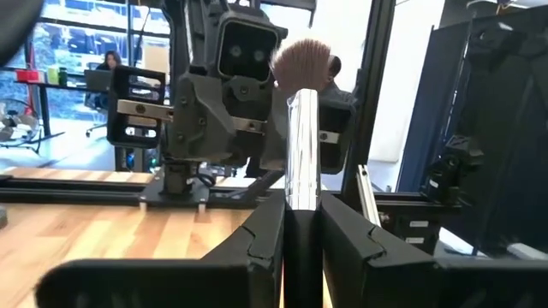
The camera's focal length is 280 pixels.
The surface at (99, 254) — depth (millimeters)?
384
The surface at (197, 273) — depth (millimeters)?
35
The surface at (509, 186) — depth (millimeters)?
1892
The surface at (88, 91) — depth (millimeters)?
3708
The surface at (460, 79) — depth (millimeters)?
2251
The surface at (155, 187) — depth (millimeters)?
557
